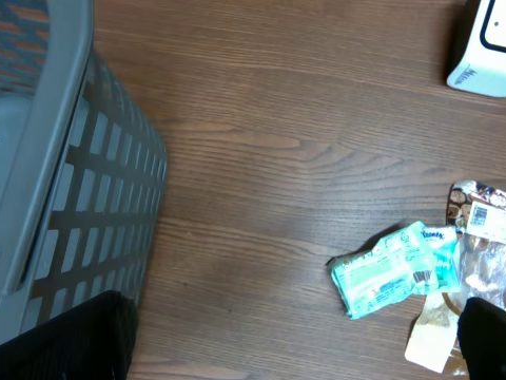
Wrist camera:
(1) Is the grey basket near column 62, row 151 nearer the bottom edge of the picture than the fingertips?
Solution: No.
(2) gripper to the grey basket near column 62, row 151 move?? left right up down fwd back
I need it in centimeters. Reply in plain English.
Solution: The arm brings its fingertips to the grey basket by translating the gripper 10.6cm left, 2.0cm up and 7.6cm forward.
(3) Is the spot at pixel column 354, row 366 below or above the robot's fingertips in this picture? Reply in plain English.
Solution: In the picture, the spot at pixel column 354, row 366 is below the robot's fingertips.
